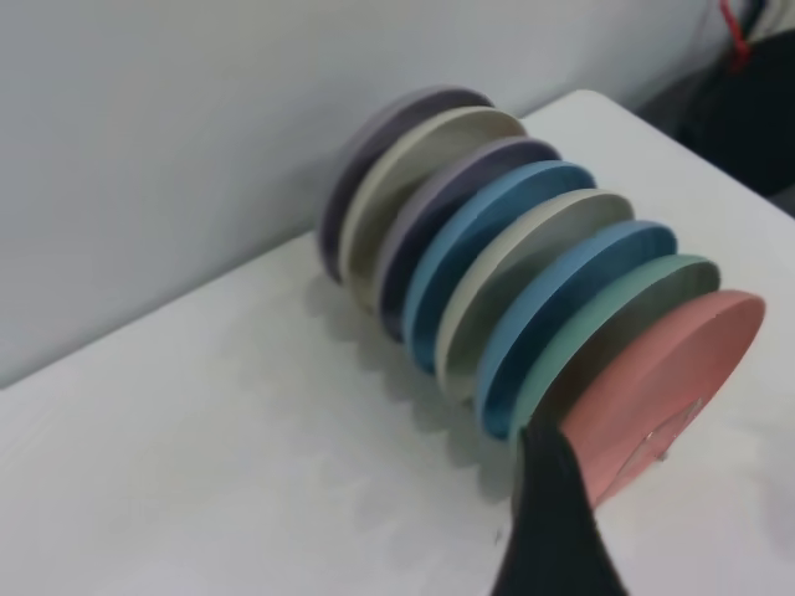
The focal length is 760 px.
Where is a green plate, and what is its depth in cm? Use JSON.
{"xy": [625, 309], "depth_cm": 44.2}
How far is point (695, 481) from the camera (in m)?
0.609
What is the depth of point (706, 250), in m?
0.773
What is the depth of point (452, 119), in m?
0.543
